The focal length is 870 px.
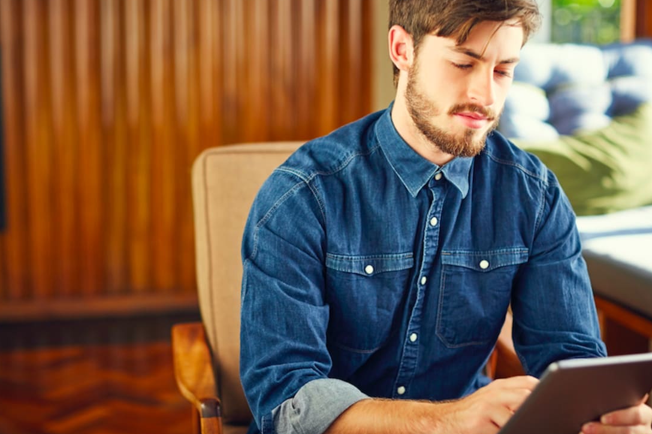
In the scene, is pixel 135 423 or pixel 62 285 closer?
pixel 135 423

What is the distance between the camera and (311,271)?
4.36 feet

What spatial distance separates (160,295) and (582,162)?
2.17 meters

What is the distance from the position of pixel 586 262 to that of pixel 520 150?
976mm

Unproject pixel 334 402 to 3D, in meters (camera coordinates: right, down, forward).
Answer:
(0.01, 0.25, 1.20)

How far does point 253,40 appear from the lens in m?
3.97

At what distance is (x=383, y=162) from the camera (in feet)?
4.72

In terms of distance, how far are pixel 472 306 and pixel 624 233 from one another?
3.78 ft

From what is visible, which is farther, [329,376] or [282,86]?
[282,86]

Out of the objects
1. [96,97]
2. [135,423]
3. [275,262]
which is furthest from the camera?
[96,97]

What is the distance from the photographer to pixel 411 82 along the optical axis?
138 centimetres

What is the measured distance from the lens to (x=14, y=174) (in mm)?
3861

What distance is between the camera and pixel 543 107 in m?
2.78

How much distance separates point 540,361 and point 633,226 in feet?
4.00

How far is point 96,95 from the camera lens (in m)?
3.87

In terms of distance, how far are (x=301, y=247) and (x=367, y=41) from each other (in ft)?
9.60

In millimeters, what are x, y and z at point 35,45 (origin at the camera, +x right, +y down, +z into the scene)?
(-1257, -739, 3789)

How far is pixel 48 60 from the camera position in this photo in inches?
150

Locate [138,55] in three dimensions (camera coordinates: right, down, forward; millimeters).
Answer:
(-833, -719, 3892)

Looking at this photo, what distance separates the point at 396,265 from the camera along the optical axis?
4.58 feet

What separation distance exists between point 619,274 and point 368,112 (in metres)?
2.06

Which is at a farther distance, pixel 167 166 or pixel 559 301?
pixel 167 166

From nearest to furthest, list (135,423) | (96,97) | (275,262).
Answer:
(275,262)
(135,423)
(96,97)
